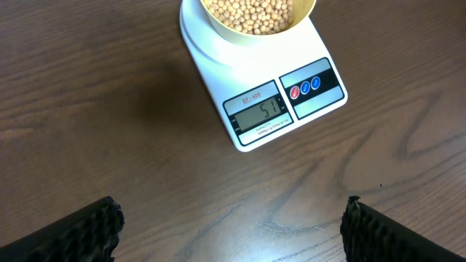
Q1. I want to touch the pale yellow bowl at (231, 36). How should I move, in my own frame, in inches?
A1. left: 0.1 inches / up: 2.1 inches / forward: 7.1 inches

Q2. L/R offset to the scale at (275, 86) from the tips, in inches?
A2. right: 1.9 inches

Q3. If you want to line up with the display at (266, 109), is it a left or a right move?
A3. right

Q4. How far in the gripper's pointing direction does the display at (266, 109) lie beyond the fingertips, in inches?
A4. roughly 7.2 inches

